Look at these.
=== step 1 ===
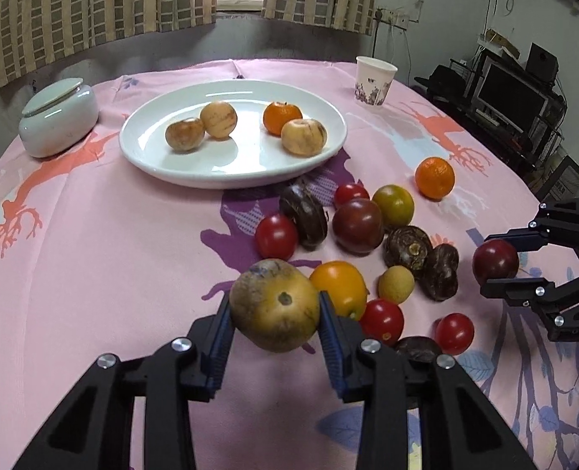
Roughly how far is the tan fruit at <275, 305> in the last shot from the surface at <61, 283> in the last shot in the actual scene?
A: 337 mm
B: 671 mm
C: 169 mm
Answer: C
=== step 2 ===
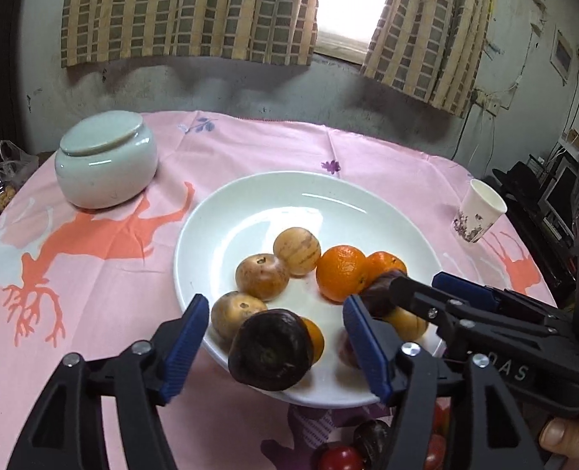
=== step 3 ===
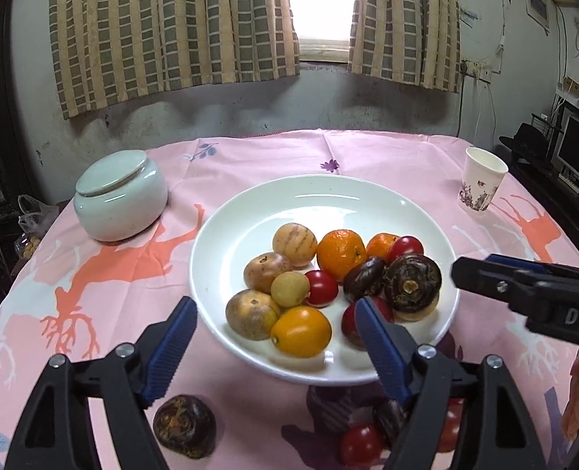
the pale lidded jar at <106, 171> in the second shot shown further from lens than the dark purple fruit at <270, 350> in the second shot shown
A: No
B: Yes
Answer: B
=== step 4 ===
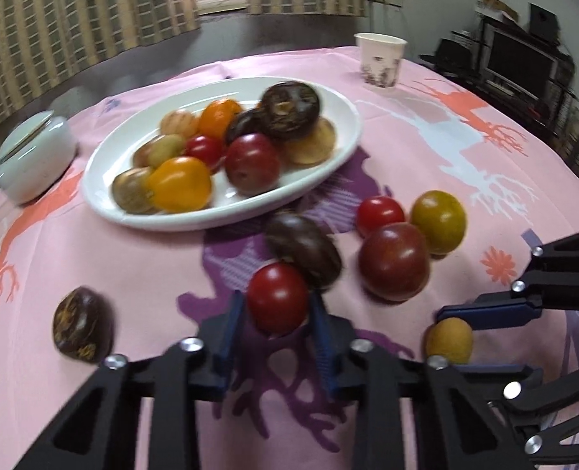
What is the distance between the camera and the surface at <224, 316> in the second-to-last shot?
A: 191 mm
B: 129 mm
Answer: A
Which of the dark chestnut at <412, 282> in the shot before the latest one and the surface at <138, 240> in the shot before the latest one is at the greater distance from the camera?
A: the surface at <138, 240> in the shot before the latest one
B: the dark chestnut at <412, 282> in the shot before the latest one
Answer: A
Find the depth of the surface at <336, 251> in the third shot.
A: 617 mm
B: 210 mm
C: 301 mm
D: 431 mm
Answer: B
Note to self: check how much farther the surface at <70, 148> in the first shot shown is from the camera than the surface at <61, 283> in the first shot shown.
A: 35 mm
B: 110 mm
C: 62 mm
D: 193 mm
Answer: B
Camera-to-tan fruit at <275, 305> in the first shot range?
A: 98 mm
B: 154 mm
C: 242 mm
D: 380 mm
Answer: A
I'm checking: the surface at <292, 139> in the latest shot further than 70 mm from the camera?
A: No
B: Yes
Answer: B
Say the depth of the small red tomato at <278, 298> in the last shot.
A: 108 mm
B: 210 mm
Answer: A
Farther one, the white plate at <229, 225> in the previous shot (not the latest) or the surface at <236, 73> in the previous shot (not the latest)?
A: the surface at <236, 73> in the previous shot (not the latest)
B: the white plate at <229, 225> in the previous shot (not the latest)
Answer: A
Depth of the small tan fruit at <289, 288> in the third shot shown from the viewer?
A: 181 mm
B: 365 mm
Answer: A
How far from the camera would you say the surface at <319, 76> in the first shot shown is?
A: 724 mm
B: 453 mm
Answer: B
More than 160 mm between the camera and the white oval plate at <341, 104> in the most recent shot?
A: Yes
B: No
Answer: A
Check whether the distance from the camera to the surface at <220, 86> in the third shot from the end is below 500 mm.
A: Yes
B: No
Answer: B
